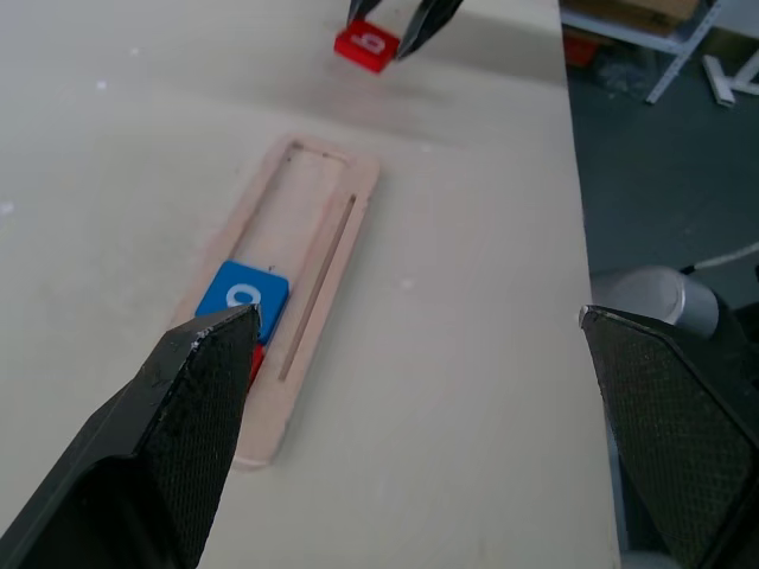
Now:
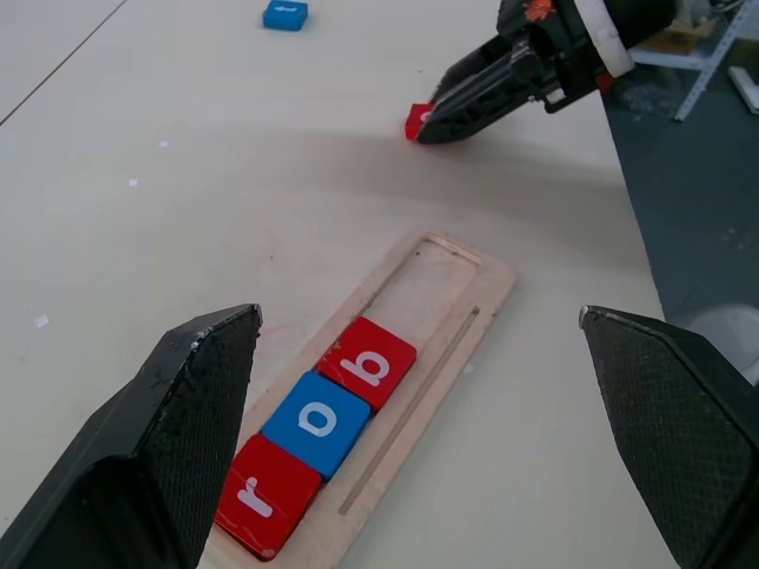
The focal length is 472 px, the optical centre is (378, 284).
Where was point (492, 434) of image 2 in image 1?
[422, 339]
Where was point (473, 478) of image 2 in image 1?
[401, 373]
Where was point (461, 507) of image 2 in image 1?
[388, 396]
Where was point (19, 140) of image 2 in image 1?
out of view
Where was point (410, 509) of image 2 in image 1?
[343, 394]
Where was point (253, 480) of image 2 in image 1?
hidden
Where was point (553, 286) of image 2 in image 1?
[493, 221]
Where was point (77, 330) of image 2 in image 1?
[41, 218]
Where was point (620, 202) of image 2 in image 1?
[565, 154]
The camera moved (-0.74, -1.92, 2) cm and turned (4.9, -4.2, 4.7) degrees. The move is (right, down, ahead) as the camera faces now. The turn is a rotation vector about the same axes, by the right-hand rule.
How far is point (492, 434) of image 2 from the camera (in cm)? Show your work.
Match in image 1: (422, 339)
Lens distortion: small
With the camera's turn undone = (422, 339) rotated by (-4.9, 4.2, -4.7) degrees = (464, 376)
Disparity in y = 376 - 434 = -58 px
Pixels from centre = 376 - 284 = 92 px
Depth = (focal length * move down - pixels from centre * move ahead) / disparity = (472 * (-1.92) - 92 * 2) / (-58) = (-906.24 - 184) / (-58) = -1090.24 / (-58) = 18.8 cm
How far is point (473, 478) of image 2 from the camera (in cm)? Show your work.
Match in image 1: (401, 373)
Lens distortion: small
With the camera's turn undone = (401, 373) rotated by (-4.9, 4.2, -4.7) degrees = (446, 413)
Disparity in y = 413 - 478 = -65 px
Pixels from centre = 413 - 284 = 129 px
Depth = (focal length * move down - pixels from centre * move ahead) / disparity = (472 * (-1.92) - 129 * 2) / (-65) = (-906.24 - 258) / (-65) = -1164.24 / (-65) = 17.9 cm
